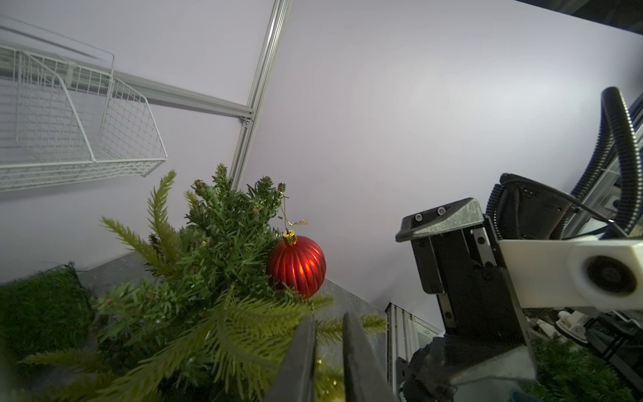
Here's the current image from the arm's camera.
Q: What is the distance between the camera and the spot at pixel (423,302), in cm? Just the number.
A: 81.1
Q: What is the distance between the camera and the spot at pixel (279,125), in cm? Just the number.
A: 81.7
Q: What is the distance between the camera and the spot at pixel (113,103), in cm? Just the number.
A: 40.6
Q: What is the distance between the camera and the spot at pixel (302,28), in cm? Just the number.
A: 74.2
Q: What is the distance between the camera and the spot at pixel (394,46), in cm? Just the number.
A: 68.4
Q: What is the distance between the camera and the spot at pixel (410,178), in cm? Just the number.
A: 73.2
